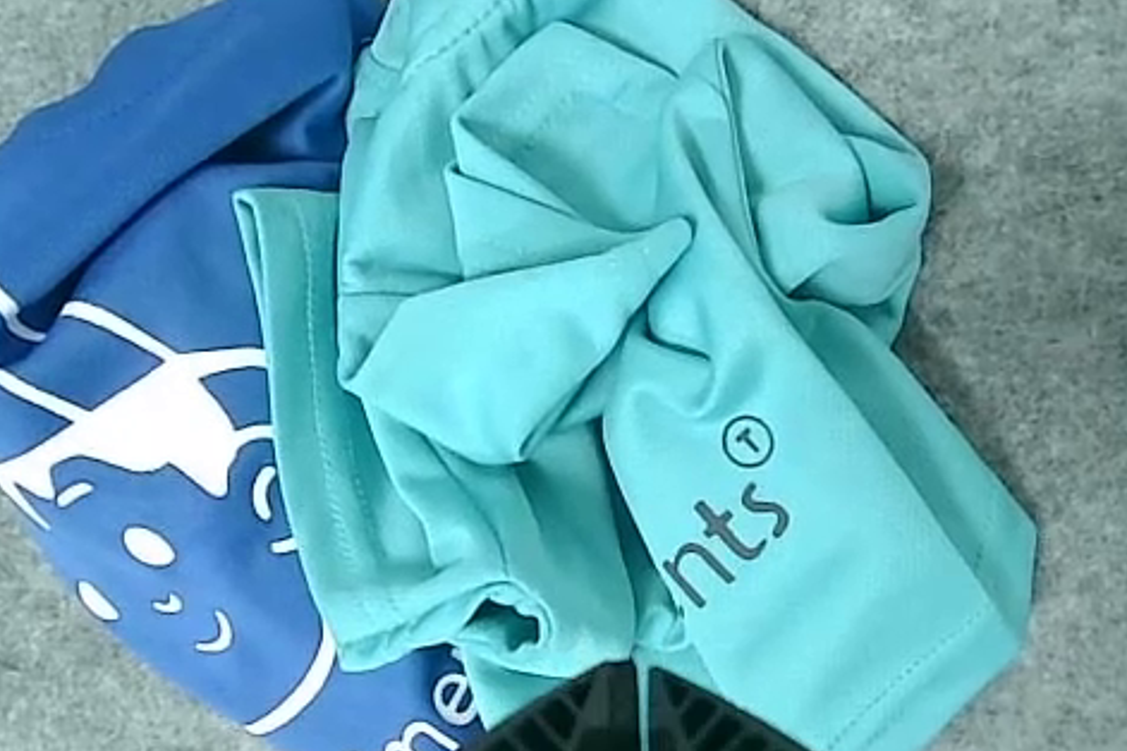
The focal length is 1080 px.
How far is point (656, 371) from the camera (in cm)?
22.6
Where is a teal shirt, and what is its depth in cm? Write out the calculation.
Position in the image: (601, 414)
Edges: (283, 476), (910, 292)
Span in pixels = √((910 - 283)² + (476 - 292)²) = 653 px
True span ≈ 14.8 cm
Distance from the camera = focal length × true span / span in pixels = 1080 × 14.8 / 653 = 24.5 cm
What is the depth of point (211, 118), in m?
0.239
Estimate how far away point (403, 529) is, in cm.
23.8
